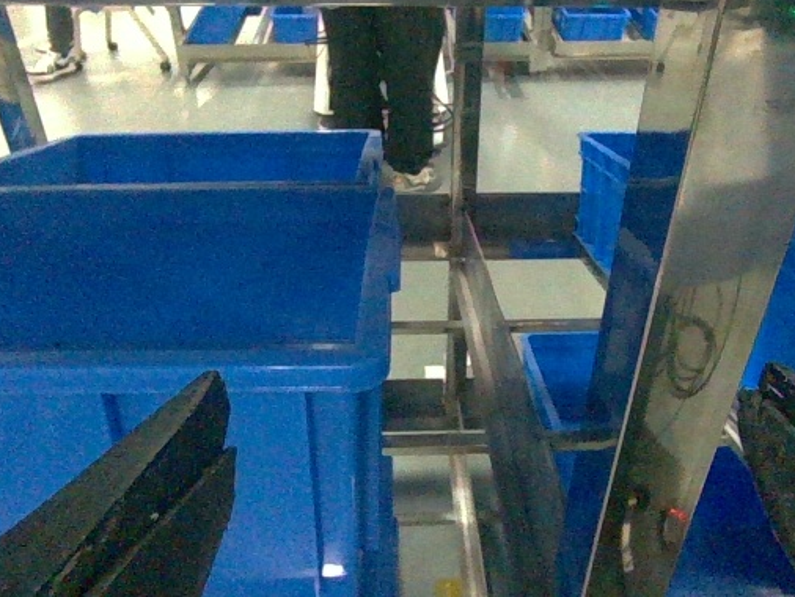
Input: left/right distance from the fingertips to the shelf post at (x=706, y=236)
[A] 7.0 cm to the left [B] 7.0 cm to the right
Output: [B] 7.0 cm to the right
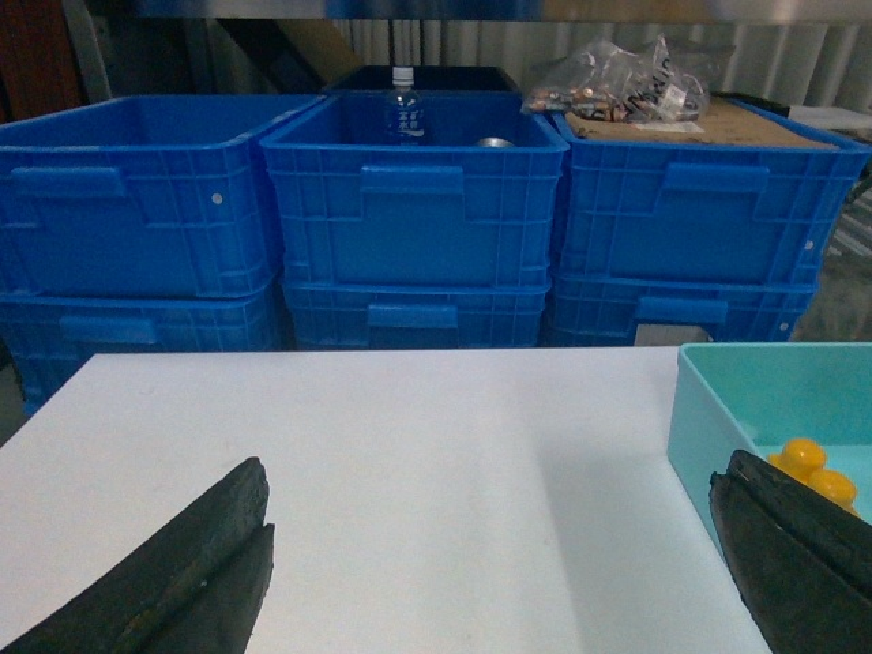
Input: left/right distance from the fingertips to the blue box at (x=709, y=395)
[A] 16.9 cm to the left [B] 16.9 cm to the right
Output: [B] 16.9 cm to the right
